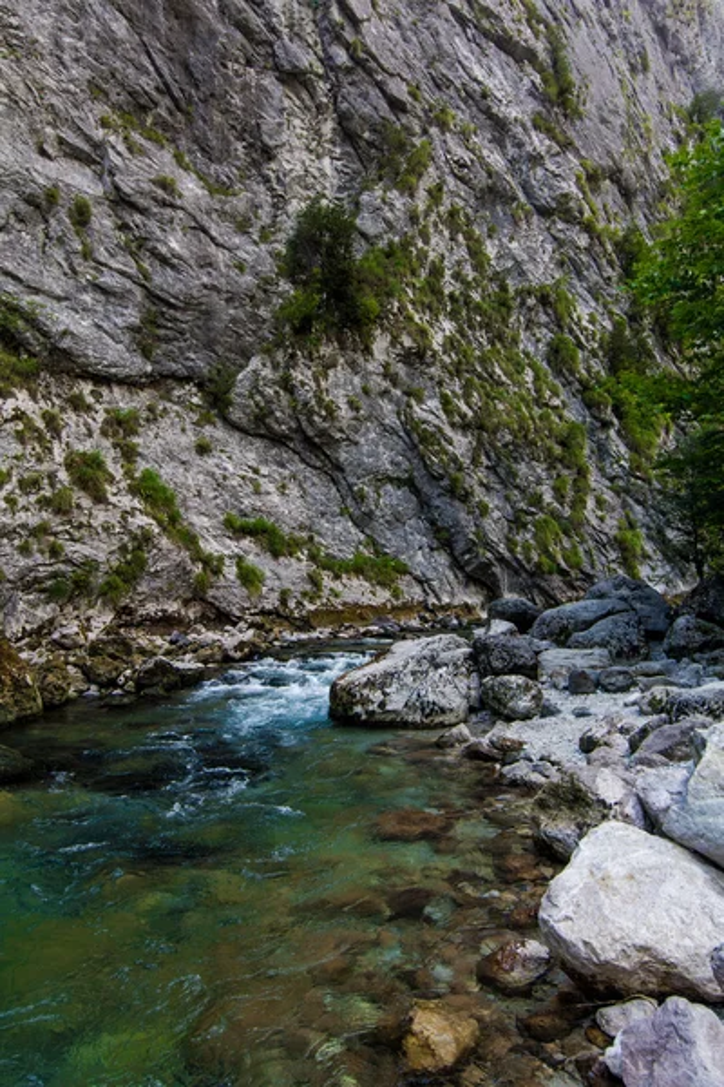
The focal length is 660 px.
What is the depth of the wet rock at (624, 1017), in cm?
328.1
